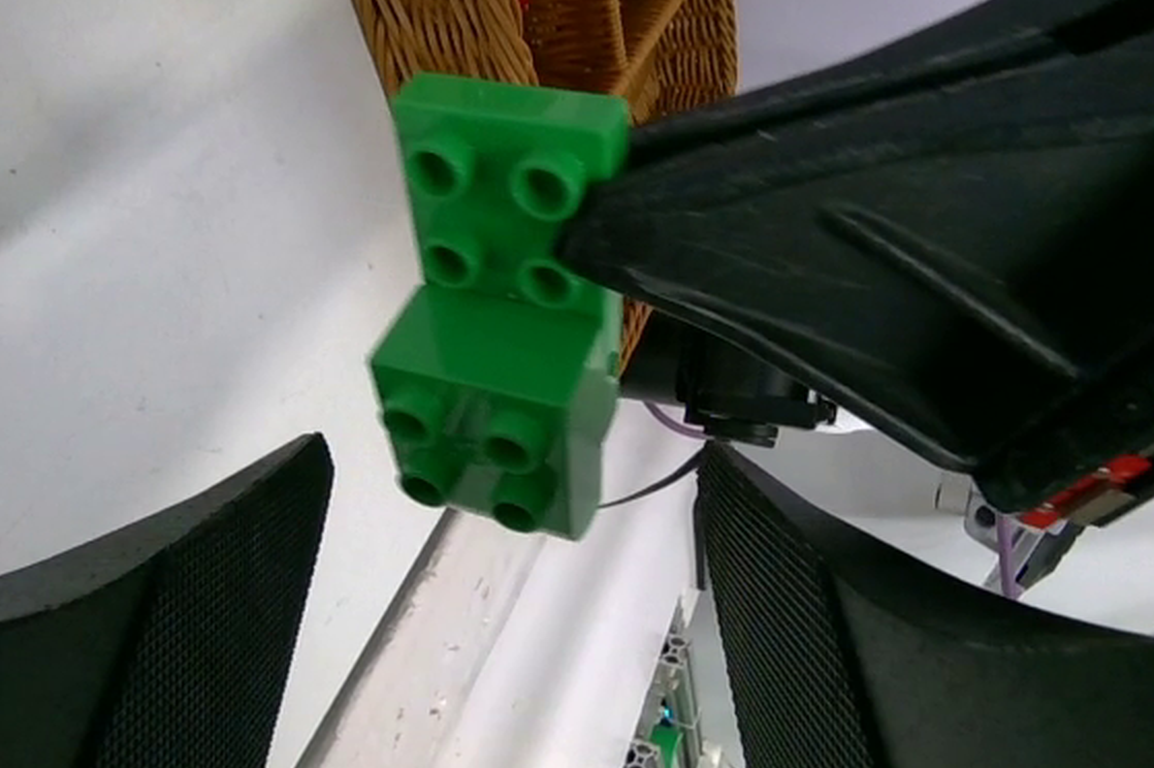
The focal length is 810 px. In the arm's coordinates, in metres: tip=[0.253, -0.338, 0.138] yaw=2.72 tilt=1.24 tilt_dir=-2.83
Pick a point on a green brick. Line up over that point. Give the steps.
Green brick: at (500, 160)
Spot straight below the gripper: (59, 379)
Gap right in the picture ≈ -0.031 m, after correcting for the viewing angle (in raw pixels, the point is right of the landing spot)
Gap up in the picture ≈ 0.051 m
Picture right, in the arm's axes = (cos(yaw), sin(yaw)) = (cos(2.72), sin(2.72)) = (-0.912, 0.409)
Picture up, in the arm's axes = (-sin(yaw), cos(yaw)) = (-0.409, -0.912)
Move = gap right · picture right + gap up · picture up = -0.031 · (-0.912, 0.409) + 0.051 · (-0.409, -0.912) = (0.007, -0.059) m
Target = tip + move = (0.253, -0.338) + (0.007, -0.059) = (0.260, -0.397) m
Length of the move = √(0.007² + (-0.059)²) = 0.059 m
Already lined up (within 0.02 m)? 0.059 ≥ 0.02, so no
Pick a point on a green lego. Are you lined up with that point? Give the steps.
Green lego: at (496, 366)
Spot straight below the gripper: (59, 379)
Gap right in the picture ≈ -0.031 m, after correcting for the viewing angle (in raw pixels, the point is right of the landing spot)
Gap up in the picture ≈ 0.023 m
Picture right, in the arm's axes = (cos(yaw), sin(yaw)) = (cos(2.72), sin(2.72)) = (-0.912, 0.409)
Picture up, in the arm's axes = (-sin(yaw), cos(yaw)) = (-0.409, -0.912)
Move = gap right · picture right + gap up · picture up = -0.031 · (-0.912, 0.409) + 0.023 · (-0.409, -0.912) = (0.019, -0.034) m
Target = tip + move = (0.253, -0.338) + (0.019, -0.034) = (0.272, -0.372) m
Length of the move = √(0.019² + (-0.034)²) = 0.039 m
Lined up (within 0.02 m)? 0.039 ≥ 0.02, so no
